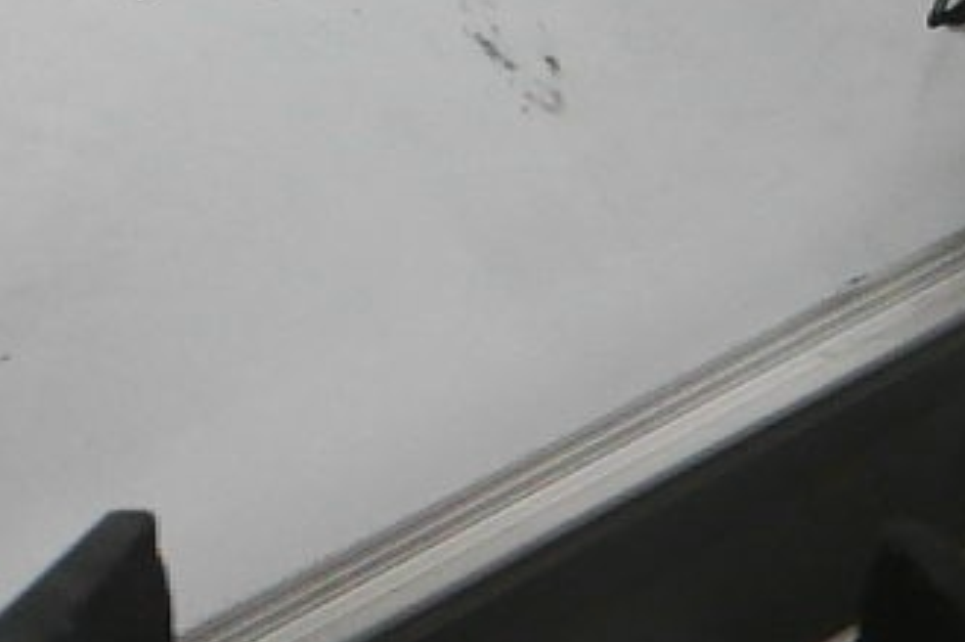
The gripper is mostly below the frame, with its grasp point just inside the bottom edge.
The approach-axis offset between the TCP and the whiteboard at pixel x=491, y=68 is 17.9 cm.
